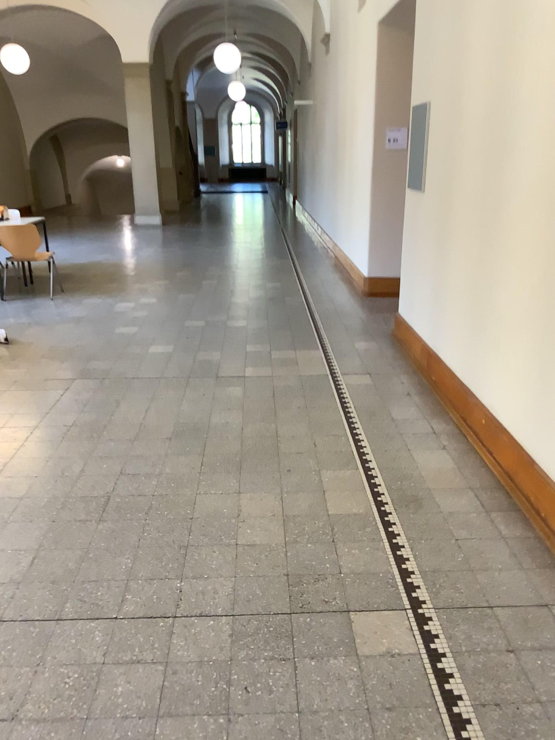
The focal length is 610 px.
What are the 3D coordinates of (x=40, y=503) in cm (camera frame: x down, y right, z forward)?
(65, -108, 281)

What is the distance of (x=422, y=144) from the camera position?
176 inches

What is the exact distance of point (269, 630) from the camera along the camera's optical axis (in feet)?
6.76

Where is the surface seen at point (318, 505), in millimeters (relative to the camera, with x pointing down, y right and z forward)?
(655, 190, 2793)

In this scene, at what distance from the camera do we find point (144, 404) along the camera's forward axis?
389 cm

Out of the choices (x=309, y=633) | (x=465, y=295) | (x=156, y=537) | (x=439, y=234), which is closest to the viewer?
(x=309, y=633)

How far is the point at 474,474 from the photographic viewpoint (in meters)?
3.04

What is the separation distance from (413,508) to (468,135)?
2.12 metres

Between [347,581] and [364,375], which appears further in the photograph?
[364,375]

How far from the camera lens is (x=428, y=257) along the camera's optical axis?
442cm

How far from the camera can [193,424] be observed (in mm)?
3619

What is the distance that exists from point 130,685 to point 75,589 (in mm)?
516

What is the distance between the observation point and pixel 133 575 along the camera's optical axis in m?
2.33

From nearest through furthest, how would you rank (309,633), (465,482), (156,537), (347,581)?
1. (309,633)
2. (347,581)
3. (156,537)
4. (465,482)

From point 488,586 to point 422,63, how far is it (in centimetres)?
371

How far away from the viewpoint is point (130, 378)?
4.32 m

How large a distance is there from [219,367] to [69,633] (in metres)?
2.65

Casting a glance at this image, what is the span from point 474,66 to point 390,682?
10.1ft

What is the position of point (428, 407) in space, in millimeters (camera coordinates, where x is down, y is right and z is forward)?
(288, 953, 3859)

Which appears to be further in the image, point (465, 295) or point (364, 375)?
point (364, 375)

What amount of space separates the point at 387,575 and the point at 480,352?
1.54m

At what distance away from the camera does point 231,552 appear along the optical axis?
2467 mm

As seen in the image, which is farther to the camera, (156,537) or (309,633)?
(156,537)
